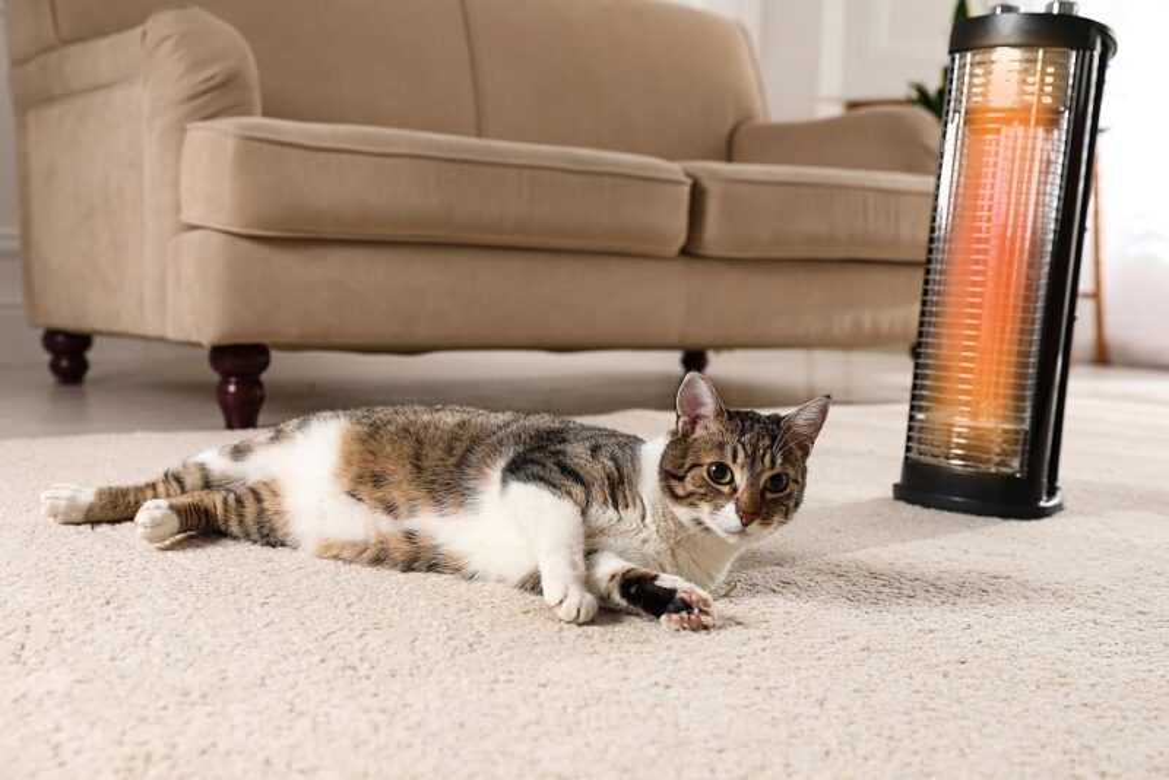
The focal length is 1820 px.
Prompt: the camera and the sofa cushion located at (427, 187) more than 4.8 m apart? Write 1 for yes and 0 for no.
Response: 0

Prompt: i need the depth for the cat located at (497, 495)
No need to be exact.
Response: Estimated at 1.4 m.

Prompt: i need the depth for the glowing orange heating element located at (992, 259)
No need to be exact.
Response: Around 1.7 m.

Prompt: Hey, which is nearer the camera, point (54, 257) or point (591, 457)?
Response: Closer: point (591, 457)

